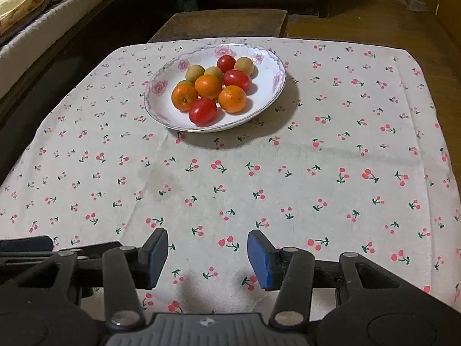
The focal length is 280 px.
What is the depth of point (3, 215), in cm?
32.8
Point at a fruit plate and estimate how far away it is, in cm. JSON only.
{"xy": [267, 87], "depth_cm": 34.3}
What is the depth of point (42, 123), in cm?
41.8
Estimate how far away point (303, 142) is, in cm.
29.3
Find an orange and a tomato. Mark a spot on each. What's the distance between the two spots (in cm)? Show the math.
Orange: at (232, 99), depth ≈ 31.9 cm
Tomato: at (203, 112), depth ≈ 32.2 cm
Difference in the image plane ≈ 3.8 cm
Depth difference = 32.2 - 31.9 = 0.3 cm
Straight-line distance = √(difference in the image plane² + depth difference²) = √(3.8² + 0.3²) = 3.8 cm
